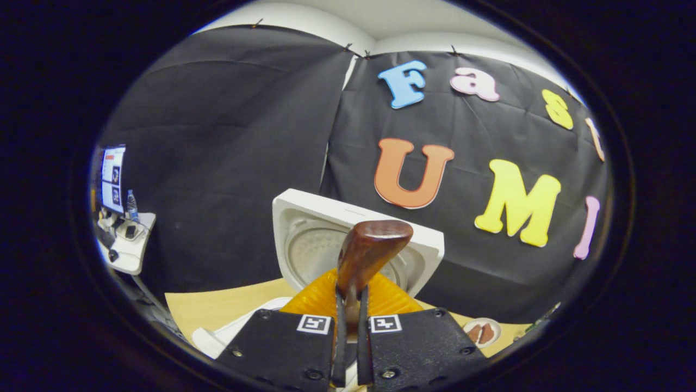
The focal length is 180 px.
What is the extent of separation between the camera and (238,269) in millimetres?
900

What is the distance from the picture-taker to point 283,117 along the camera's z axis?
74.0cm

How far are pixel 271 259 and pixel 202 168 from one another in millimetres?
708

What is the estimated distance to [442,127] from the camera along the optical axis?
0.59 metres

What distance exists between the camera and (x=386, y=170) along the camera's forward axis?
71.0cm

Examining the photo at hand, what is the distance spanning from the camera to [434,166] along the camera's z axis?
2.006 ft

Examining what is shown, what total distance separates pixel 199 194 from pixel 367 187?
2.975ft

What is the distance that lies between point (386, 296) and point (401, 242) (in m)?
0.05

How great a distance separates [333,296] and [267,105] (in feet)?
3.30

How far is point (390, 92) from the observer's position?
27.64 inches

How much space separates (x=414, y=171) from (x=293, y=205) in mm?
576

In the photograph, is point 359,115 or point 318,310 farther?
point 359,115

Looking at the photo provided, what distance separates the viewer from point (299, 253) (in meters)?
0.23

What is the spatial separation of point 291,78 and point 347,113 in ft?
1.34

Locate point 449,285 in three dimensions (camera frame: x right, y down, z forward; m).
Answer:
(0.392, 0.377, 0.517)

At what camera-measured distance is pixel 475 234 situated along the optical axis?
0.50 m

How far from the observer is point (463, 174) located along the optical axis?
0.55 meters

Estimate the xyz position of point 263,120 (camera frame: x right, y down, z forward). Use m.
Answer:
(-0.445, -0.469, 0.750)

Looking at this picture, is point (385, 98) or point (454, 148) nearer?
point (454, 148)

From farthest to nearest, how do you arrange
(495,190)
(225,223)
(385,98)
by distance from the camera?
(225,223) → (385,98) → (495,190)

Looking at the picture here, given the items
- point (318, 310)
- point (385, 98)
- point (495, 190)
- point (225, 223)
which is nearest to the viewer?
point (318, 310)

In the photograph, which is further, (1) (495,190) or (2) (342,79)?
(2) (342,79)

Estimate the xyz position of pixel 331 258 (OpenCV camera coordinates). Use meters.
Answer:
(-0.023, 0.089, 0.220)
